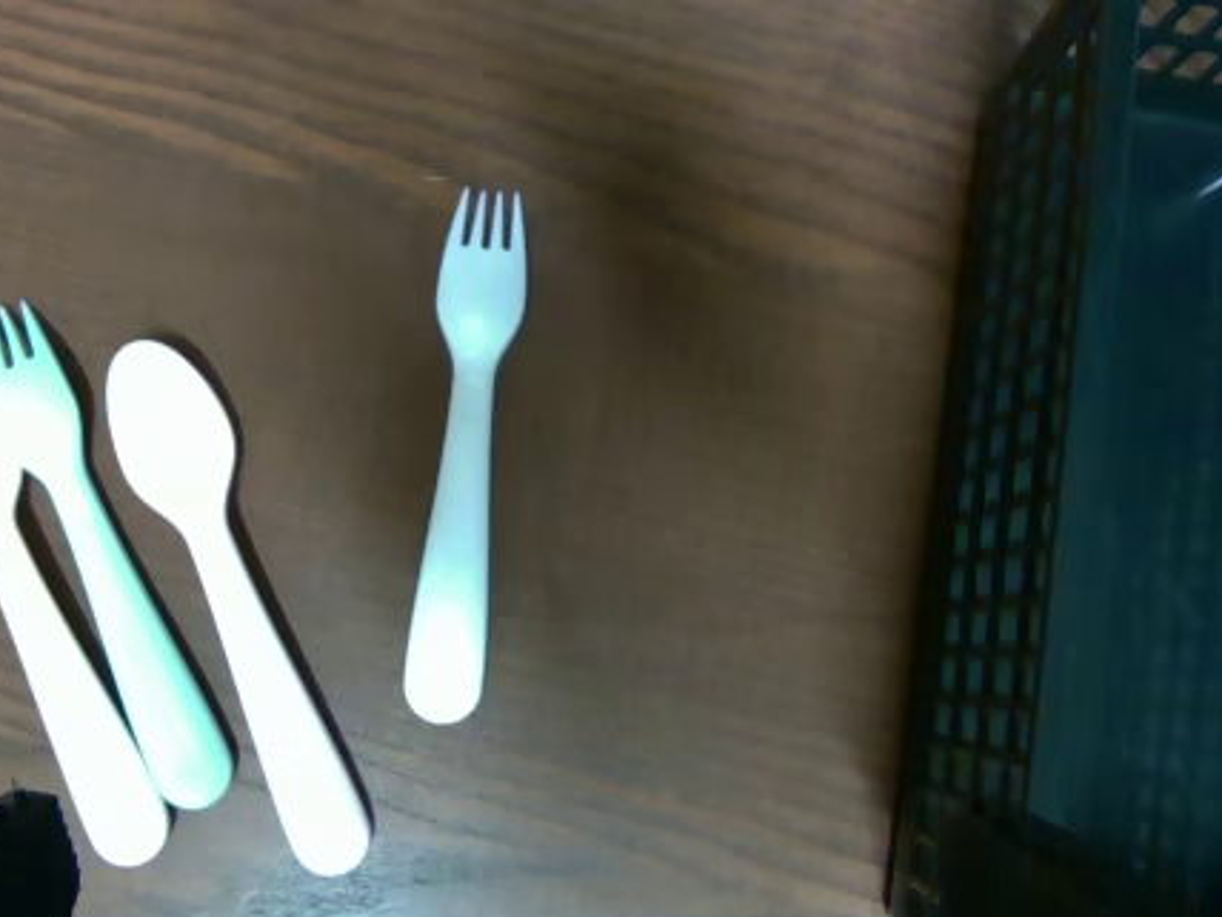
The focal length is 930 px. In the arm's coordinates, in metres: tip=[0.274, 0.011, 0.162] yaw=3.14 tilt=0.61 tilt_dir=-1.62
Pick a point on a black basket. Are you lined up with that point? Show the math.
Black basket: at (1152, 709)
Spot straight below the gripper: (466, 725)
Gap right in the picture ≈ 0.199 m
Gap up in the picture ≈ 0.005 m
Picture right, in the arm's axes = (cos(yaw), sin(yaw)) = (cos(3.14), sin(3.14)) = (-1.000, 0.002)
Picture up, in the arm's axes = (-sin(yaw), cos(yaw)) = (-0.002, -1.000)
Move = gap right * picture right + gap up * picture up = 0.199 * (-1.000, 0.002) + 0.005 * (-0.002, -1.000) = (-0.199, -0.005) m
Target = tip + move = (0.274, 0.011) + (-0.199, -0.005) = (0.075, 0.006) m
Length of the move = sqrt((-0.199)^2 + (-0.005)^2) = 0.199 m
Lined up (within 0.02 m)? 0.199 >= 0.02, so no
